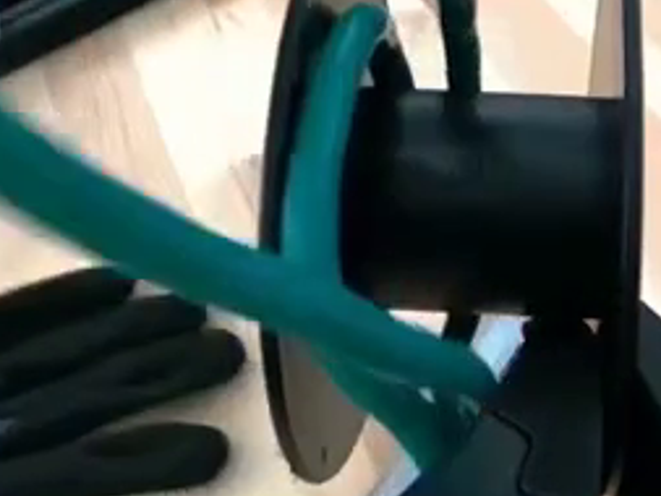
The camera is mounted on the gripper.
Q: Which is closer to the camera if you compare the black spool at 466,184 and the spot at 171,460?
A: Pretty sure it's the black spool at 466,184.
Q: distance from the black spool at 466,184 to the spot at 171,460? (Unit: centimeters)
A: It comes to 21.1 cm.
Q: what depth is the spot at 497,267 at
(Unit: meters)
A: 0.103 m, roughly.
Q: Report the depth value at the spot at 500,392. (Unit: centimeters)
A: Close to 7.6 cm.
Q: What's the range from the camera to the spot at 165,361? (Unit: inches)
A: The depth is 12.3 in.
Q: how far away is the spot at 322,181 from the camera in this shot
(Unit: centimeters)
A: Roughly 9.5 cm.
